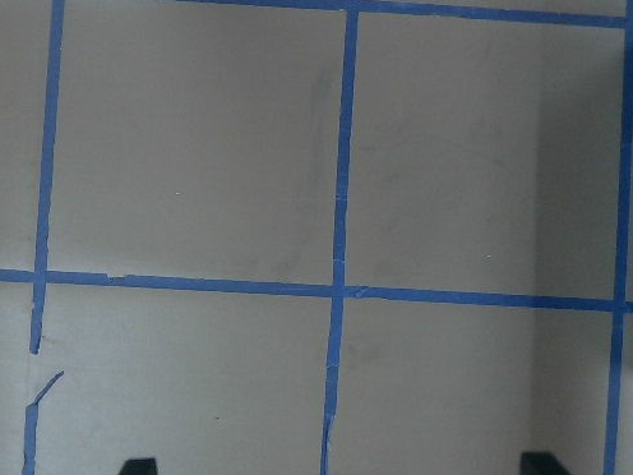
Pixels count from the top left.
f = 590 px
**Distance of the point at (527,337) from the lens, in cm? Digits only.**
50.5

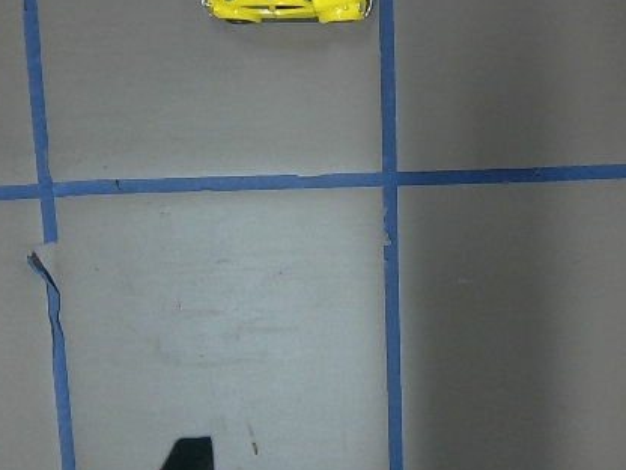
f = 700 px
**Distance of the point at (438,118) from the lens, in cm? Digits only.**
47.2

